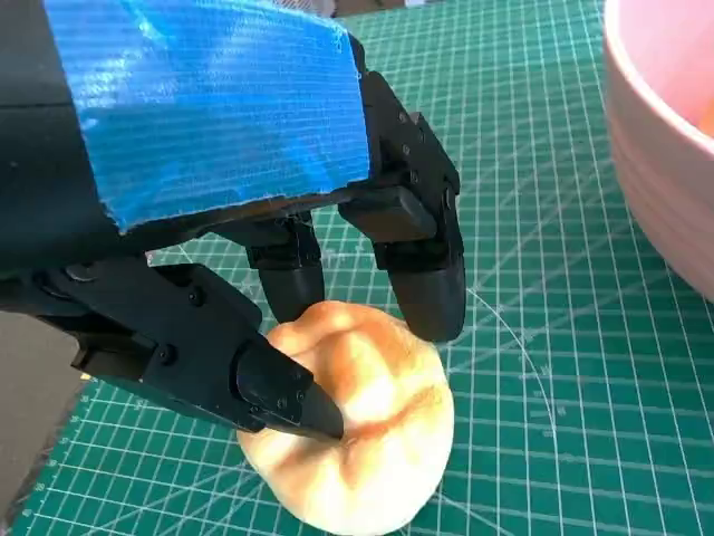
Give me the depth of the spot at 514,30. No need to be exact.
31 cm, roughly.
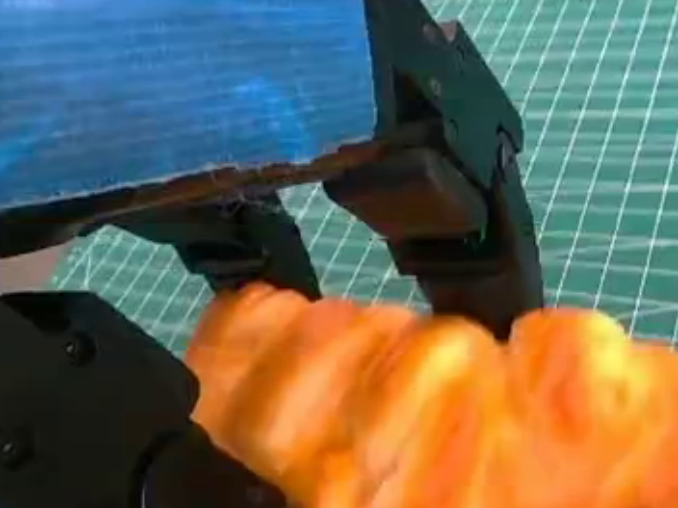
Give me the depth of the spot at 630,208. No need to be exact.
20 cm, roughly.
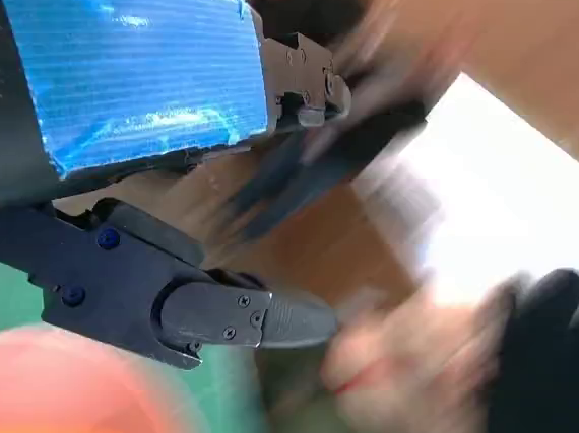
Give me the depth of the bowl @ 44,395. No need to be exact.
27 cm, roughly.
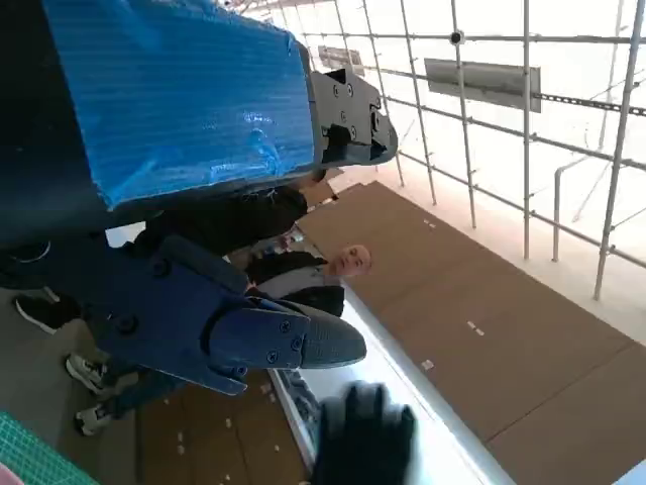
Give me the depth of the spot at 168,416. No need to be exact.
231 cm, roughly.
